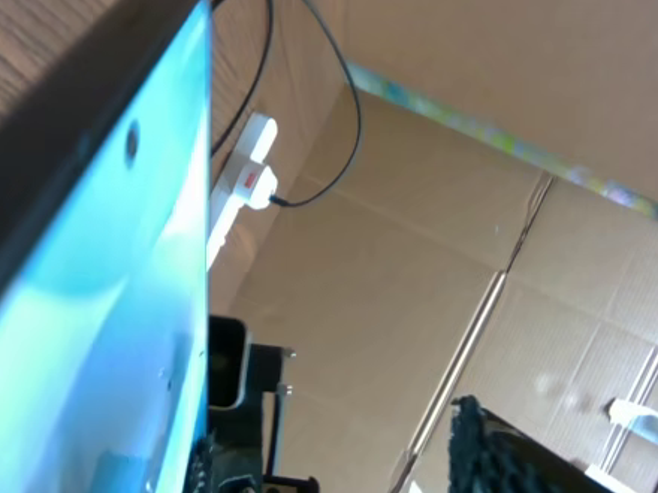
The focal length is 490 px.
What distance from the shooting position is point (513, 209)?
38.92 inches

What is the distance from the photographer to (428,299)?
0.974 m

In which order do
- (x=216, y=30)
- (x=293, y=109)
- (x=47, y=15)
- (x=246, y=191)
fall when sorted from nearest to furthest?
1. (x=47, y=15)
2. (x=216, y=30)
3. (x=246, y=191)
4. (x=293, y=109)

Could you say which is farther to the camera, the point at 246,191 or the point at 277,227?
the point at 277,227

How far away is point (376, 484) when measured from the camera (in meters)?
0.933

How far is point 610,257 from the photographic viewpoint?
3.196 feet

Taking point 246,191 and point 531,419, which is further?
point 531,419

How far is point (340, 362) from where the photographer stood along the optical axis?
96.1cm

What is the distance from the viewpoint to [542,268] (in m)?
0.977

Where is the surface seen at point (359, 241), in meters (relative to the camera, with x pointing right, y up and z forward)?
(0.059, 0.010, 0.985)

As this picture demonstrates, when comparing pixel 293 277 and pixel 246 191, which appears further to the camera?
pixel 293 277

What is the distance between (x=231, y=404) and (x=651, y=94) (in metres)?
0.695

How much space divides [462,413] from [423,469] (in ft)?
3.077

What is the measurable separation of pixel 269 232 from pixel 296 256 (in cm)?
7.4

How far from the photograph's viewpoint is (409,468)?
3.080 ft

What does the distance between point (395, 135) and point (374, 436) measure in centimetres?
60.2

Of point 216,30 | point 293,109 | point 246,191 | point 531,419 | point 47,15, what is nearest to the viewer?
point 47,15

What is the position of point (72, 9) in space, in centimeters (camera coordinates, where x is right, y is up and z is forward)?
(-13.7, 12.7, 24.8)

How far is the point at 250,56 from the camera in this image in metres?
0.491

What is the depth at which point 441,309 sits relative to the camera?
972 millimetres

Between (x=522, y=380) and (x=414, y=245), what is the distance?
32.8 cm

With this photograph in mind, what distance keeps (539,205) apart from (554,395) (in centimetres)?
36.6

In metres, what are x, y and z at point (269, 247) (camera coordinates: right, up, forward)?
(-0.122, -0.002, 0.985)
